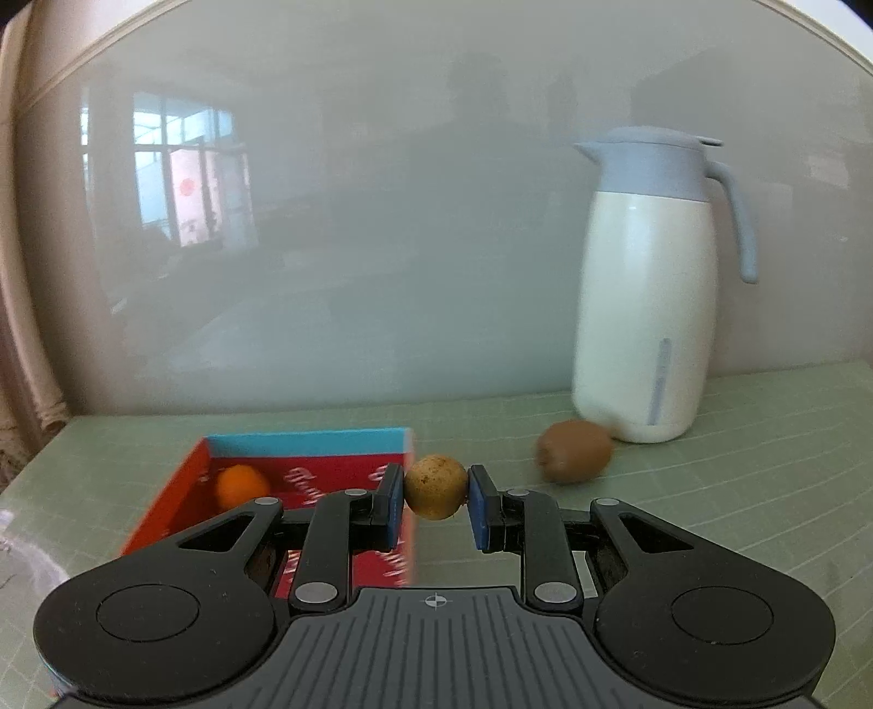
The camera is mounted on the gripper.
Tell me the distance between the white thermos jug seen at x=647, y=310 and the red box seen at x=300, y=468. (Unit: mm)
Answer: 287 mm
